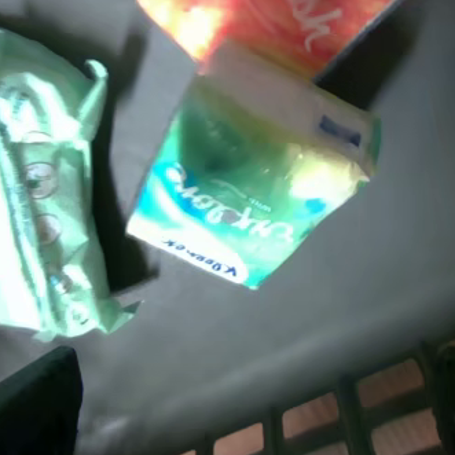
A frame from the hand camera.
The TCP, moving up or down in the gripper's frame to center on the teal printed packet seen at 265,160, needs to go 37 mm up.
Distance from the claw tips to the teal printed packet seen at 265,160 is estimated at 48 mm.
